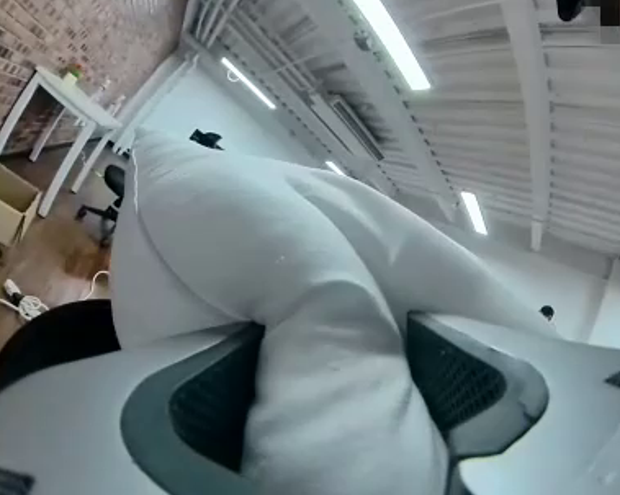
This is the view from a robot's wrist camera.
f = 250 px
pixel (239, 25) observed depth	251 cm
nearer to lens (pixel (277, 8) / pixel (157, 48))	Pixel (277, 8)
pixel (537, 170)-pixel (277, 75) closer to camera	Pixel (537, 170)
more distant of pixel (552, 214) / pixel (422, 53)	Pixel (552, 214)
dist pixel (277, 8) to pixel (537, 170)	363 cm
